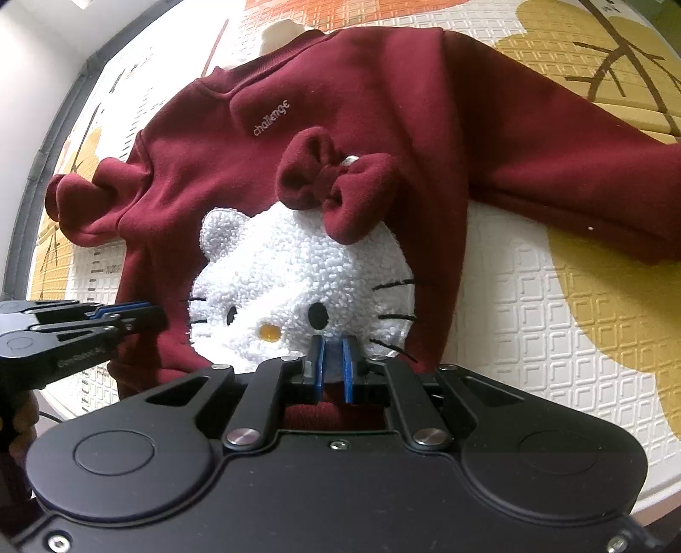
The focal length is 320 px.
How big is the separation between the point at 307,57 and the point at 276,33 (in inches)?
2.21

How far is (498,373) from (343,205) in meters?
0.122

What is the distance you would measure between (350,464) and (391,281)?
112mm

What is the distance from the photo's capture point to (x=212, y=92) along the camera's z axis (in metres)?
0.231

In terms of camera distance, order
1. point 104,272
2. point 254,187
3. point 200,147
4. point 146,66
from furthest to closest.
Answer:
point 146,66
point 104,272
point 200,147
point 254,187

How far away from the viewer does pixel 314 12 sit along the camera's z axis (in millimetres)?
273

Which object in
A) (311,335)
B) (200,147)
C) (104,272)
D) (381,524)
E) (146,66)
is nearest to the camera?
(381,524)

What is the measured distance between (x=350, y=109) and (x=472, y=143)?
76 mm

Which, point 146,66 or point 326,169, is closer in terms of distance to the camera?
point 326,169

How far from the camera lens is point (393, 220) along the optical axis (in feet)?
0.518

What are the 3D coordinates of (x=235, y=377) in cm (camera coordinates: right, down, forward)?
(-3.1, 3.1, 8.7)

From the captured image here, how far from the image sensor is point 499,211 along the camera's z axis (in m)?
0.171

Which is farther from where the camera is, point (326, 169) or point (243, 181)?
point (243, 181)

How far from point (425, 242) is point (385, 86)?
0.101 meters

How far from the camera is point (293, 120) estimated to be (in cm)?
19.3

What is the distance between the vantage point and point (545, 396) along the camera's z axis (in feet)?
0.462

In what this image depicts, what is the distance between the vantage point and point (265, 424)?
0.060 meters

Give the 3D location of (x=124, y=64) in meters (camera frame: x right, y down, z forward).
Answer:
(-0.507, -0.491, 0.496)

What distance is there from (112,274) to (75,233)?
0.088 meters

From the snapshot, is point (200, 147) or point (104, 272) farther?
point (104, 272)

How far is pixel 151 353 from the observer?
0.205m

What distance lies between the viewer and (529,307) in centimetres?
15.5

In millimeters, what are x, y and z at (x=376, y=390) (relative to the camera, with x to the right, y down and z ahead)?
(11, 36, 92)
